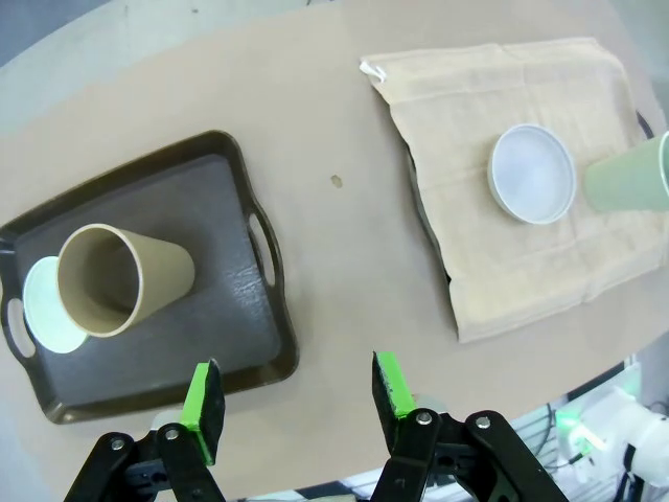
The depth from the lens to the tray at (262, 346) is 42.1 centimetres.
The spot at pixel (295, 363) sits 39.9 centimetres from the camera.
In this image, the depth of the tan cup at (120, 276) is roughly 40.2 centimetres.
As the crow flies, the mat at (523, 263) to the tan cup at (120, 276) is 47.8 centimetres.
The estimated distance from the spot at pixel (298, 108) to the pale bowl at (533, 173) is 28.4 centimetres.
